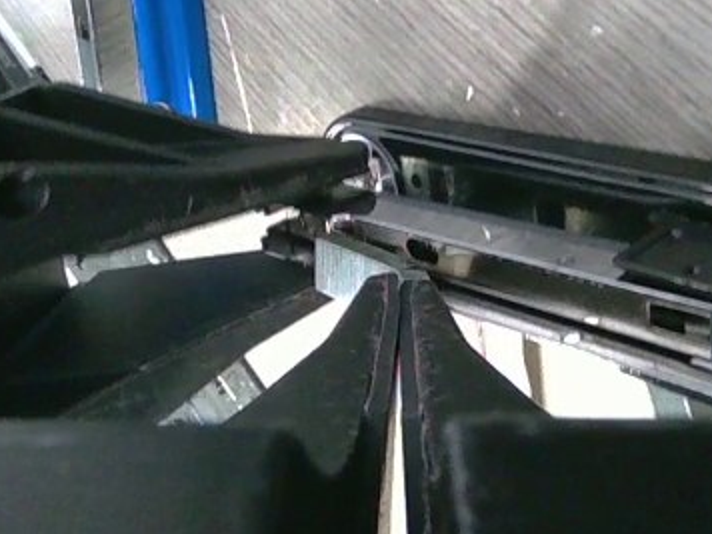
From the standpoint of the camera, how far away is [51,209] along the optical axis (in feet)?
0.448

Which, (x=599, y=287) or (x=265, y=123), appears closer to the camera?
(x=599, y=287)

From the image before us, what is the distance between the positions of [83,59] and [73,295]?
94mm

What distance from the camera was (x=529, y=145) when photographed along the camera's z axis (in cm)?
15.6

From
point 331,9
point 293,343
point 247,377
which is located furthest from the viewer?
point 247,377

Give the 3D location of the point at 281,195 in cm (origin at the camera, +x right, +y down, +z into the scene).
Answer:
(-1.6, -1.5, 16.7)

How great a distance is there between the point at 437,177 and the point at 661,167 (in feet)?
0.185

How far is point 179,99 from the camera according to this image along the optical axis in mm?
261

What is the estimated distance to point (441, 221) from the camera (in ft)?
0.522

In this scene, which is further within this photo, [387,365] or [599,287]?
[599,287]

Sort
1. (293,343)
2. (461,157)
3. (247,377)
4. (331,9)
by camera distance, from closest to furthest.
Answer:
1. (461,157)
2. (331,9)
3. (293,343)
4. (247,377)

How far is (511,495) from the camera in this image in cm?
3.6

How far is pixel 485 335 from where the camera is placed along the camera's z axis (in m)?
0.189

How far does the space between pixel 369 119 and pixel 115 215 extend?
0.071 metres

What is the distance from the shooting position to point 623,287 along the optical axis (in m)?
0.122

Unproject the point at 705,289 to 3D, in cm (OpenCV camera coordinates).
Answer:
(5.1, 0.3, 11.2)

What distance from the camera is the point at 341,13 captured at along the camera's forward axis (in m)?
0.193

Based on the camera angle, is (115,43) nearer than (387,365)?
No

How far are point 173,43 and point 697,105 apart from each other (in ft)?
0.570

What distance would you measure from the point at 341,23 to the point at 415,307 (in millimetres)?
98

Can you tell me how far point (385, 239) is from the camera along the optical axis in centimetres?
16.6

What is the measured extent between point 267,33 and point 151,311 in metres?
0.090

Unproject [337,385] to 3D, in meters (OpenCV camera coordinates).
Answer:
(-0.002, 0.013, 0.093)
